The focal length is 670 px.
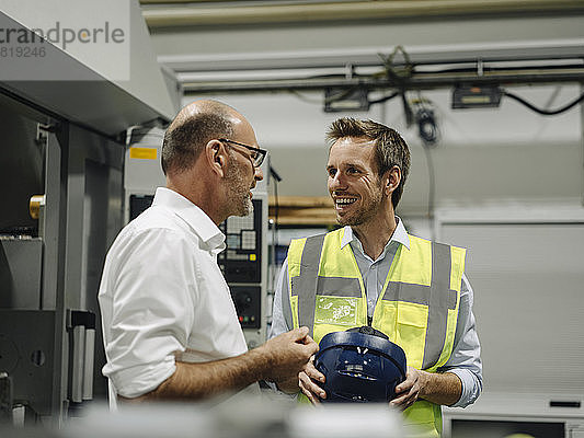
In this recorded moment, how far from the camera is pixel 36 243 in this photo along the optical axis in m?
2.42

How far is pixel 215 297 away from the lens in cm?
137

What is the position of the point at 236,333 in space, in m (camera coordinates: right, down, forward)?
(-0.12, 0.24, 1.42)

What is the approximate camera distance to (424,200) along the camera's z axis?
407cm

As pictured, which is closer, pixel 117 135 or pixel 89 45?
pixel 89 45

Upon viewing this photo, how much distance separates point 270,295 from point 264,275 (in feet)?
1.87

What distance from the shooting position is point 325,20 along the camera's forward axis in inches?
164

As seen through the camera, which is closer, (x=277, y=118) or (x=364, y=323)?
(x=364, y=323)

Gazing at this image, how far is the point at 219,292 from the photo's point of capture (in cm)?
139

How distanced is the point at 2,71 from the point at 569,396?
2840mm

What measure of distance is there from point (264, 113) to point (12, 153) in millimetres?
1953

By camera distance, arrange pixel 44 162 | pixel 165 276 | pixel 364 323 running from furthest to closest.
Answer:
pixel 44 162 > pixel 364 323 > pixel 165 276

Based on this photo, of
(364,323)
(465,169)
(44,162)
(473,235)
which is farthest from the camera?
(465,169)

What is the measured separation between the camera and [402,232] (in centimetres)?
202

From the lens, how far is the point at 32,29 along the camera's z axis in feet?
5.96

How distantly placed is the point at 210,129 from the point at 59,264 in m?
1.21

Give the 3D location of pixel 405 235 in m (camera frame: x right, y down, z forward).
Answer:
(0.34, 0.05, 2.02)

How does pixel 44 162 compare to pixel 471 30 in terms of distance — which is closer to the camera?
pixel 44 162

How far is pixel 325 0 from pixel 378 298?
8.43 ft

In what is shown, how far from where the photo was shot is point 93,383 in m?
2.65

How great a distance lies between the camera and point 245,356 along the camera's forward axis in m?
1.33

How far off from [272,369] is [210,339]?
137mm

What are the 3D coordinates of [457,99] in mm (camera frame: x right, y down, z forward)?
(900, -653, 3650)
